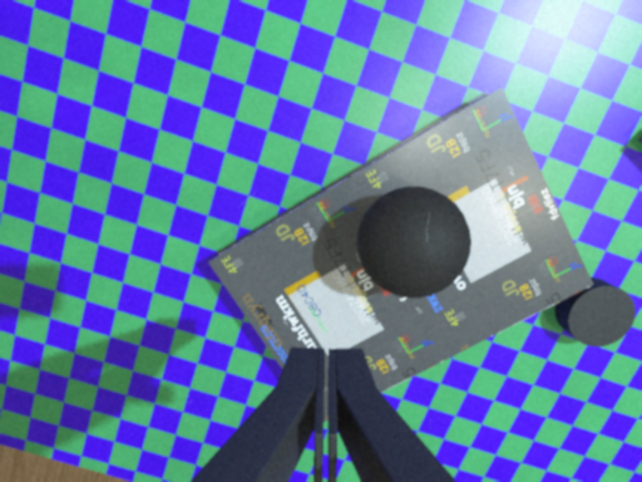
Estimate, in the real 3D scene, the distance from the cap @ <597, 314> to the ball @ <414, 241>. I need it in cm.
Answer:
approx 15.6 cm
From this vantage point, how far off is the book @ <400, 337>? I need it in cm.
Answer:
Approximately 25.4 cm.
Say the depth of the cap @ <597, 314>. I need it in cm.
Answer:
I'd say 25.5 cm.
